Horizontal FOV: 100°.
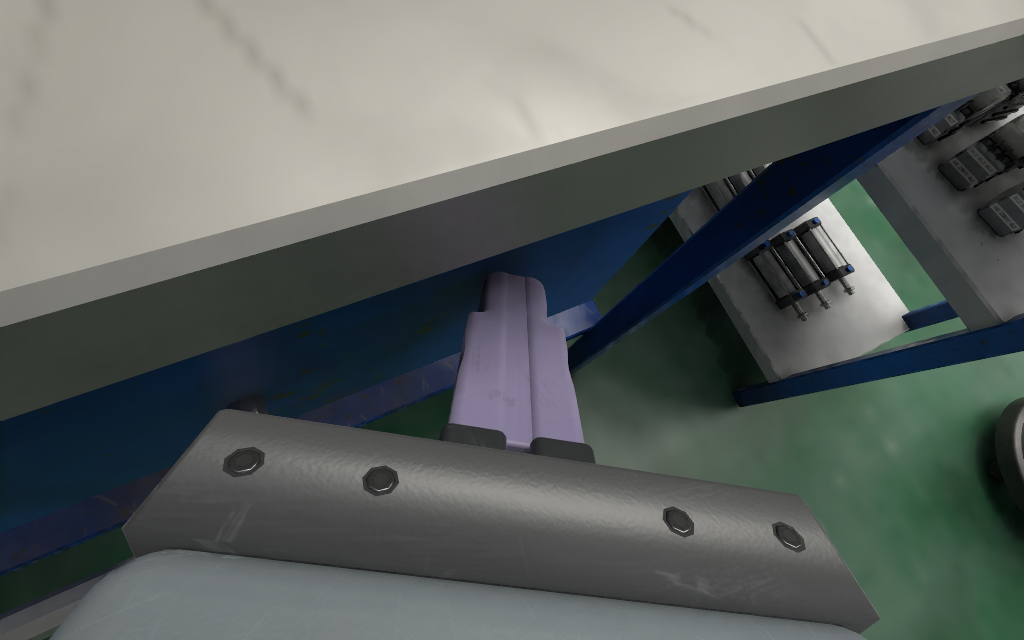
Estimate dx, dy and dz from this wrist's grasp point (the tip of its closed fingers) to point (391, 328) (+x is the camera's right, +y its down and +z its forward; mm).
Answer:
(-42, 7, 2)

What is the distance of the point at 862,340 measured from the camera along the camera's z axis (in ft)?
2.938

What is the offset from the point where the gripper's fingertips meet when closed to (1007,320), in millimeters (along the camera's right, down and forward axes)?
(590, 5, 357)

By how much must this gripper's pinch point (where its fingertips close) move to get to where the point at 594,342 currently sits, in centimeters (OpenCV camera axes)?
(13.7, 4.1, 55.4)

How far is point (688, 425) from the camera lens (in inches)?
36.67

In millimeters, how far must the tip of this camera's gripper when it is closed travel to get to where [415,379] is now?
521

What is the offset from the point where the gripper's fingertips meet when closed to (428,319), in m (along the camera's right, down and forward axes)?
(-0.030, 0.004, 0.010)

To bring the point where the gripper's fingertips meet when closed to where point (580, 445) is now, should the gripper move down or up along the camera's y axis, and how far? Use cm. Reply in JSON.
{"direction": "down", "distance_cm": 2.8}

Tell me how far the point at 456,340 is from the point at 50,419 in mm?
137

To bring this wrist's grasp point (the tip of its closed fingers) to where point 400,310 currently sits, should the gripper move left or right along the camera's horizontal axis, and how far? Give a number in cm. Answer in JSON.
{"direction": "left", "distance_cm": 3.6}

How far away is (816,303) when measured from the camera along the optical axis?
0.907m

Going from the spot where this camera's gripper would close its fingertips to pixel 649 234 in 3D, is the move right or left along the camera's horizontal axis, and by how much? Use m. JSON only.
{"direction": "right", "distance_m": 0.061}

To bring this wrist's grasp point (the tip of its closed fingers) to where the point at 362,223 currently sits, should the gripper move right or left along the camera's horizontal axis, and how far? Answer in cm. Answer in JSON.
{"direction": "left", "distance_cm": 2.3}

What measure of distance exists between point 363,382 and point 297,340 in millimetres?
83

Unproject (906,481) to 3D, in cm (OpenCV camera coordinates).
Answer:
(89.5, 36.6, 97.3)

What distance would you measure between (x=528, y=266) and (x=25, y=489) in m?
0.189

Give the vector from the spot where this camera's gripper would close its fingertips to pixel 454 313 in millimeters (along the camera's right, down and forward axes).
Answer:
(-21, 1, 17)

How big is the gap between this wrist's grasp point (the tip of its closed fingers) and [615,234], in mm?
52

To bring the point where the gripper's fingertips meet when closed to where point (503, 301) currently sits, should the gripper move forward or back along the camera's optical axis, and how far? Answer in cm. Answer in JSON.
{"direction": "back", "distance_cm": 2.6}

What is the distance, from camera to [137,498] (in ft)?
1.778
